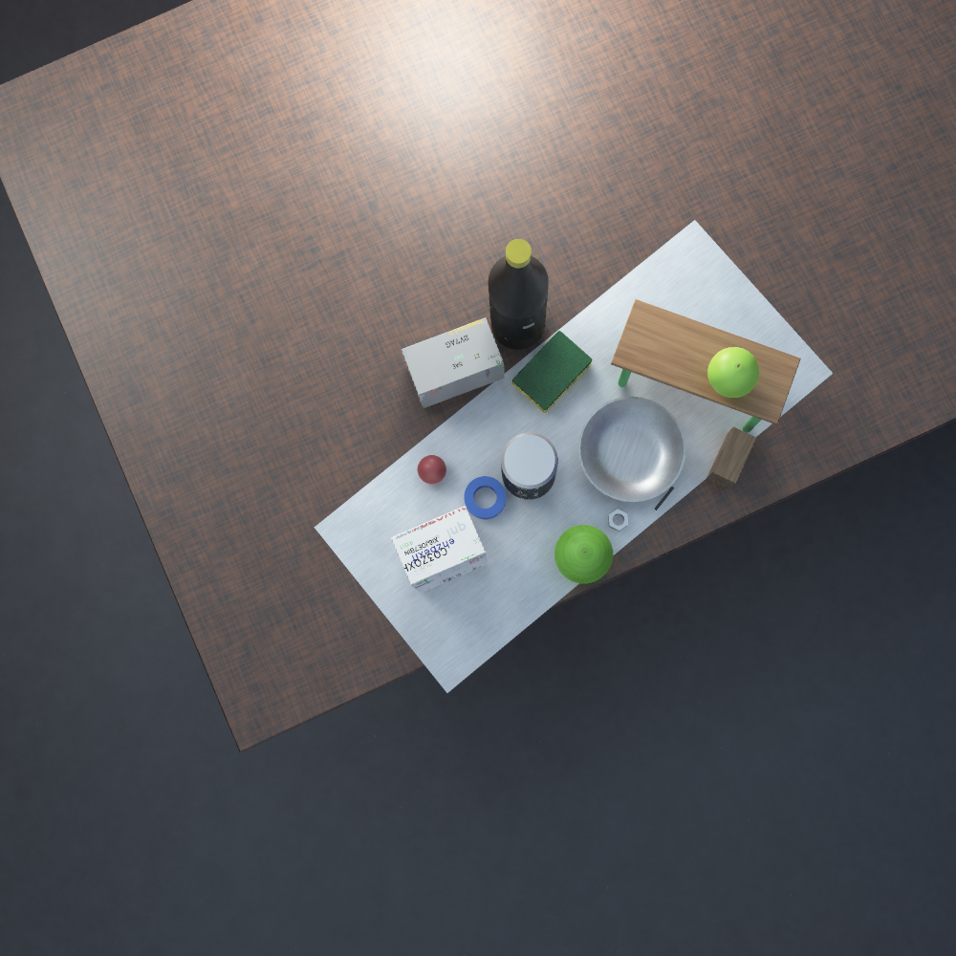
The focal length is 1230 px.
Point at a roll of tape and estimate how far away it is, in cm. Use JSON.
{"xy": [478, 486], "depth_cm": 167.4}
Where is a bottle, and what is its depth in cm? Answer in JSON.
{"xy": [518, 296], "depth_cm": 151.5}
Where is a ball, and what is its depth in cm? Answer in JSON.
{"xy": [431, 469], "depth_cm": 165.8}
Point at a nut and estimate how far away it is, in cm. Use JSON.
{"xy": [622, 515], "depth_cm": 166.8}
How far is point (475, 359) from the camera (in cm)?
163.4
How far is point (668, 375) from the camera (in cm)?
159.3
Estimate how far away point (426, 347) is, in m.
1.639
